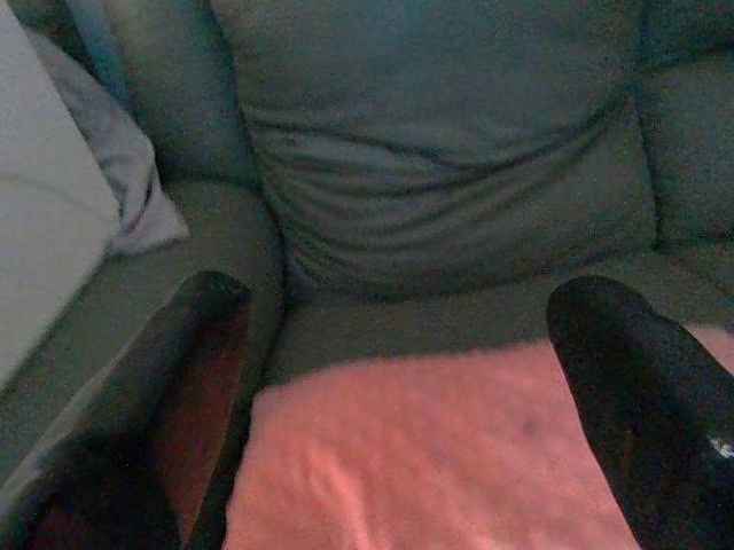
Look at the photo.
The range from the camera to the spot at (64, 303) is 40 cm.
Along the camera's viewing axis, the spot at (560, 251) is 58 cm out.
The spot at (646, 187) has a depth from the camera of 59 cm.
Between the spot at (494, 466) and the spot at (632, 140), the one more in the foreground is the spot at (494, 466).
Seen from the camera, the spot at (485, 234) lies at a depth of 56 cm.
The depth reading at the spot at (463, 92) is 51 cm.
